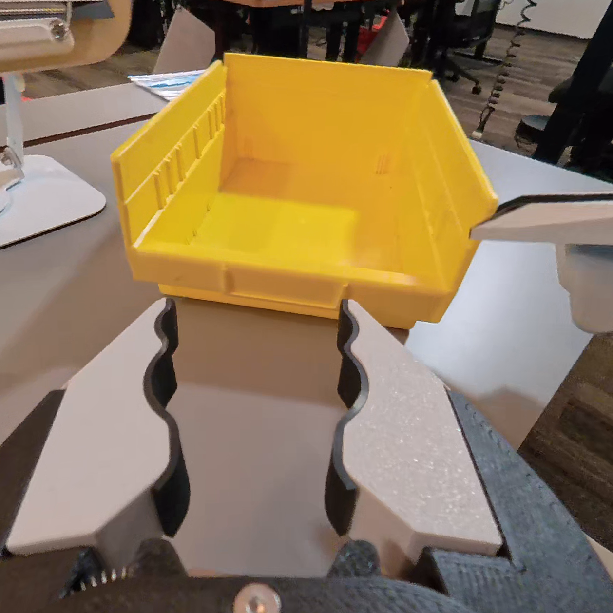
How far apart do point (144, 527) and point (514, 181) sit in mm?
557

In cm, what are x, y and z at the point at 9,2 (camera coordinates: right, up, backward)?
(-19.3, 19.5, -25.3)

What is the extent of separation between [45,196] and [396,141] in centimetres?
37.0

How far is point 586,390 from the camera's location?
1272 millimetres

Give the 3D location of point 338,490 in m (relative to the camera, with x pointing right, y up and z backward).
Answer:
(0.006, -0.035, -0.073)

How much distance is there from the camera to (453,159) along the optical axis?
0.292m

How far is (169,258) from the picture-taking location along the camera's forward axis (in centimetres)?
24.5

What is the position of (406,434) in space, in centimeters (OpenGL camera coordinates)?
(2.0, -2.7, -8.1)

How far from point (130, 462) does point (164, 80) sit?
782 mm

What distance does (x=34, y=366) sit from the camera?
225 mm

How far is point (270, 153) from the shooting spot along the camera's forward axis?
47.5cm

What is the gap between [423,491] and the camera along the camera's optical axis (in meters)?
0.070

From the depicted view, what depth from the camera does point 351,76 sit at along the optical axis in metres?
0.429

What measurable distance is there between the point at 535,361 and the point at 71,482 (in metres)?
0.295

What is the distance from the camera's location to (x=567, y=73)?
449.0cm

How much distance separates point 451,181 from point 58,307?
286mm

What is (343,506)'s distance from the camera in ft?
0.237

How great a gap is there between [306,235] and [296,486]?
0.774 ft
